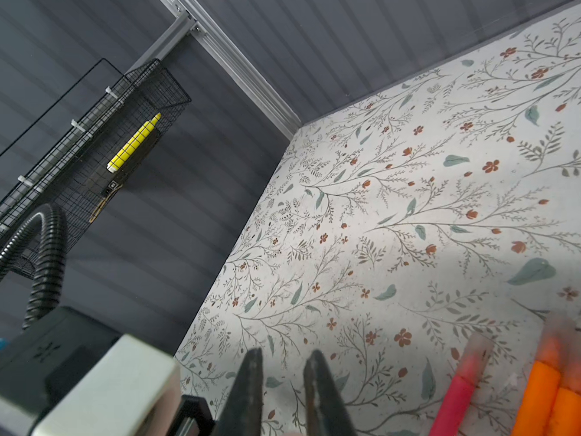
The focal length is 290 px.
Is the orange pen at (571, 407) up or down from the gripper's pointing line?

In the tool frame, pointing straight at the orange pen at (571, 407) requires the gripper to move down.

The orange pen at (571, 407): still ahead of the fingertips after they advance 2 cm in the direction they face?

Yes

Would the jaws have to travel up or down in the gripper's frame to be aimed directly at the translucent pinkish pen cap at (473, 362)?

To aim directly at the translucent pinkish pen cap at (473, 362), the end effector must shift, in its own frame, down.

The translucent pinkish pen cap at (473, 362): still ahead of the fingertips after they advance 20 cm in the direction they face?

No

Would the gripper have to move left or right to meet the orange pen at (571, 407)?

Right, judging by the image.

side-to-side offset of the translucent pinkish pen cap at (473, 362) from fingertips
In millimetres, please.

For the translucent pinkish pen cap at (473, 362): 147 mm right.

